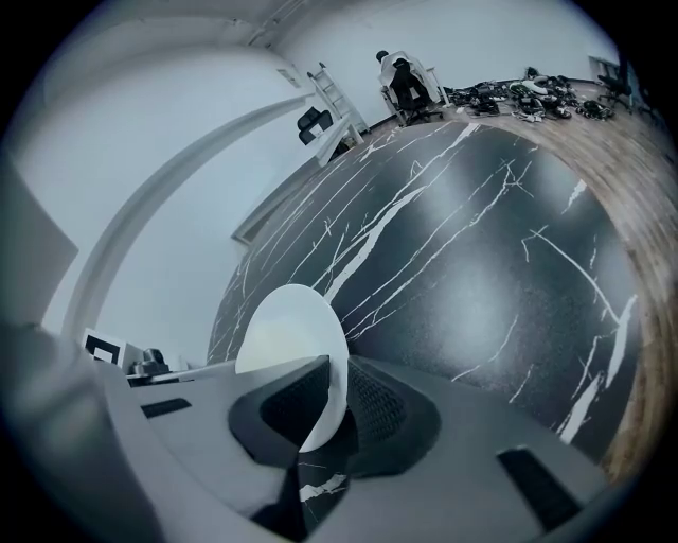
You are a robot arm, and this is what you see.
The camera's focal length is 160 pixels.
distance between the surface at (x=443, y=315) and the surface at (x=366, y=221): 0.142 meters.
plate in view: Yep.
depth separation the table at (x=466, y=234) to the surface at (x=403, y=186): 0.076 meters.
